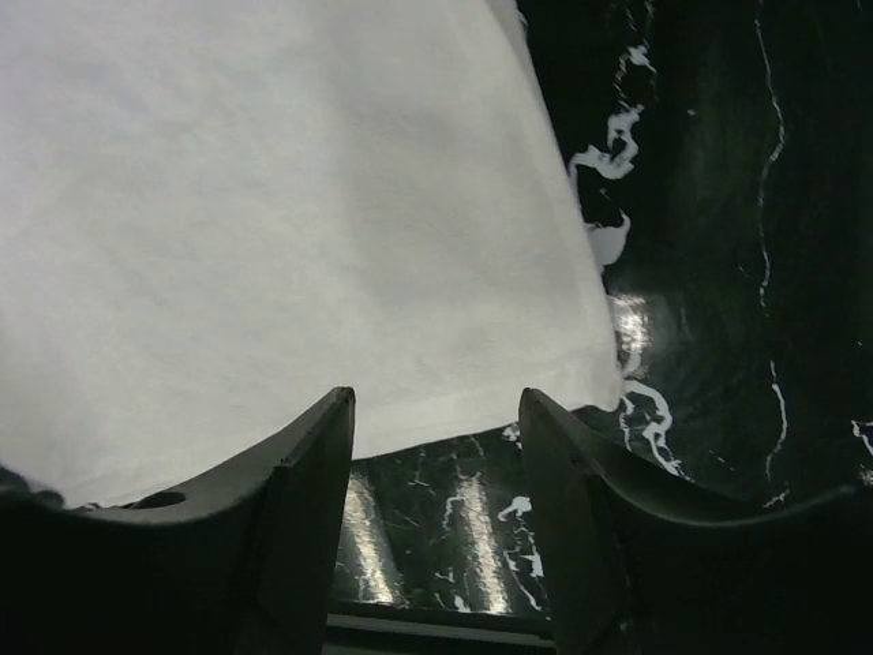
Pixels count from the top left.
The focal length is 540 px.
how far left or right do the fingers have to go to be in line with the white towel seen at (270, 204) 6.7 cm to the left, more or less.
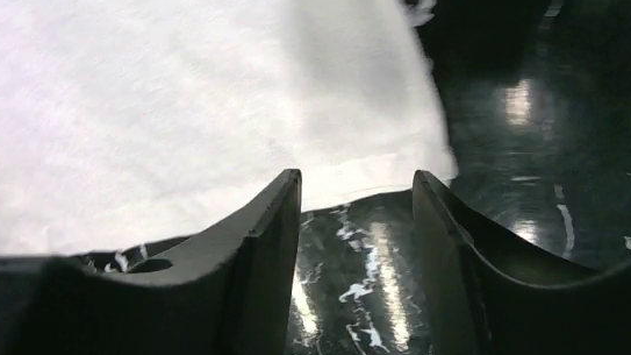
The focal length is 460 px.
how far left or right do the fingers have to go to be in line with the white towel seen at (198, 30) 6.8 cm to the left, more or less.
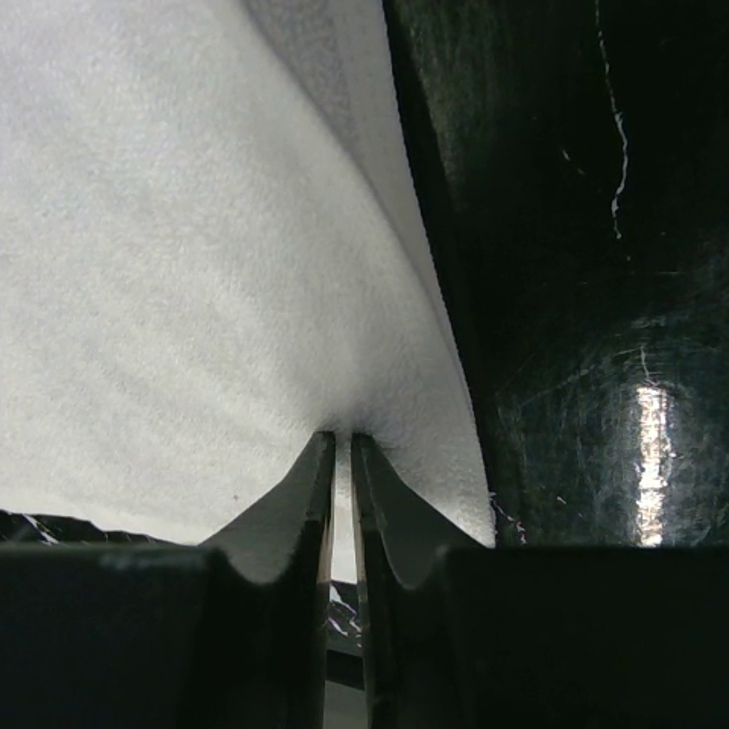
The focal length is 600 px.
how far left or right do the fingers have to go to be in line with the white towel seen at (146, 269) 4.5 cm to the left, more or less.
